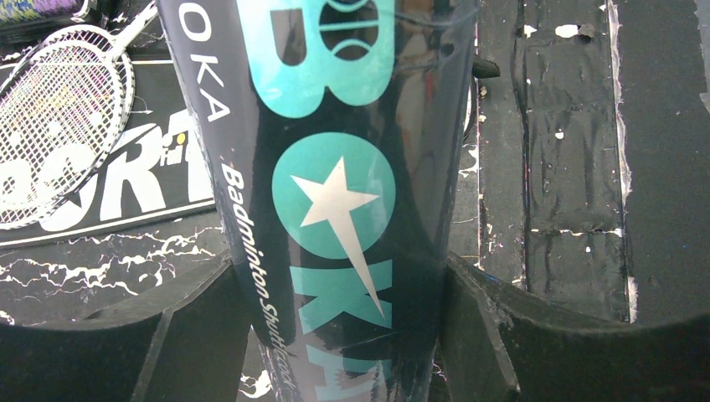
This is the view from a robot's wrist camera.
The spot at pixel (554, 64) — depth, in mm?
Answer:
I'd estimate 296 millimeters.
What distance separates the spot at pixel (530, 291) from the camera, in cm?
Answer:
The camera is 27.3 centimeters from the spot at pixel (530, 291).
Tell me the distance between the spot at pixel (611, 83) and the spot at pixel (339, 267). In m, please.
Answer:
Best guess: 0.304 meters.
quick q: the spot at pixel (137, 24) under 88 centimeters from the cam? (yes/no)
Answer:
yes
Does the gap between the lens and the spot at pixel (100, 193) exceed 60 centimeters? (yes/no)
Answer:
no
